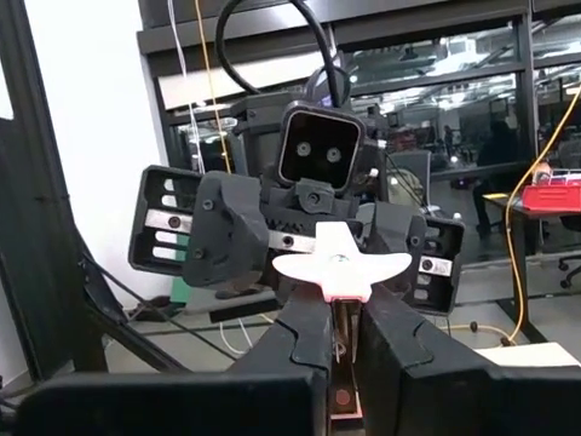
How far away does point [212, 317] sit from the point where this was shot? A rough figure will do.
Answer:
That's 1.03 meters.
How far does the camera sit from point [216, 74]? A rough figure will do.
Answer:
Depth: 3.80 meters.
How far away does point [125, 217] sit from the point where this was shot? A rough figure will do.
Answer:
The depth is 3.58 meters.
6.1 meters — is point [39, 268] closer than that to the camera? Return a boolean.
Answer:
True
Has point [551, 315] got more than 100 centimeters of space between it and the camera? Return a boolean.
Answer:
True
